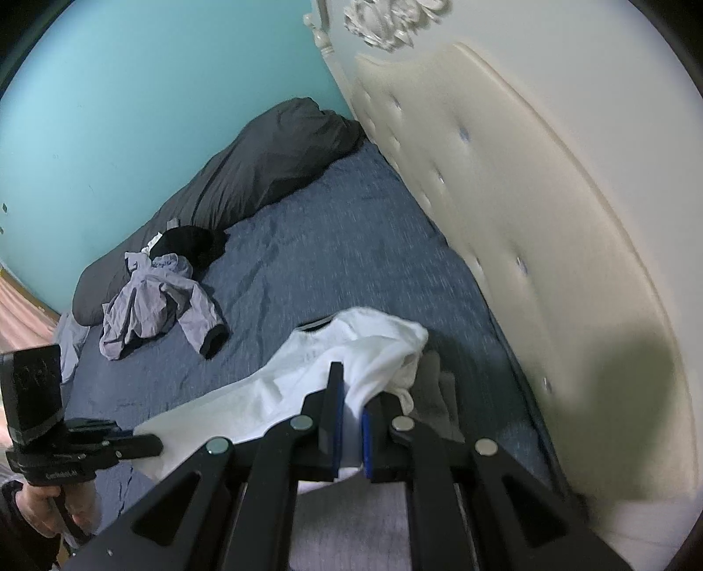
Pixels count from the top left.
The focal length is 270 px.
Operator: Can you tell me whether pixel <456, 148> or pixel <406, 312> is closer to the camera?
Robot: Pixel <456, 148>.
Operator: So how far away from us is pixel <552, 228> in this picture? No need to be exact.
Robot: Approximately 6 inches.
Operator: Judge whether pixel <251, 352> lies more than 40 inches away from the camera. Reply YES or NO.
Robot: NO.
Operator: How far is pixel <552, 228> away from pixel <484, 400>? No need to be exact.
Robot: Approximately 9 inches.
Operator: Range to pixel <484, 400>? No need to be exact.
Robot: Approximately 12 inches.
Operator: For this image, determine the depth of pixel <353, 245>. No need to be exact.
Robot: Approximately 23 inches.
